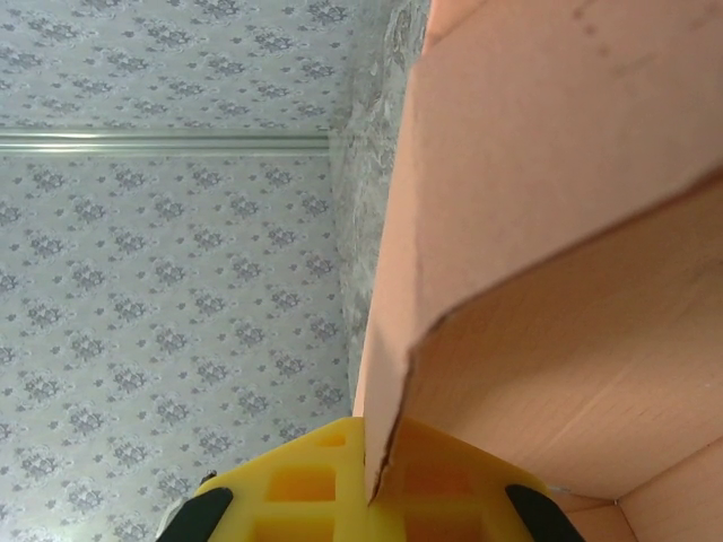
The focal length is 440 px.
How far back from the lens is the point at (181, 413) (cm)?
71.5 cm
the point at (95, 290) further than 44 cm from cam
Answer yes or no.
Yes
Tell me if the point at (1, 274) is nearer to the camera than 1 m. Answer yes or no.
Yes
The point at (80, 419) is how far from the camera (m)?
0.687 m
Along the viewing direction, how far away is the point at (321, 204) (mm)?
823 mm
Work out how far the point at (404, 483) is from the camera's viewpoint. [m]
0.068 m
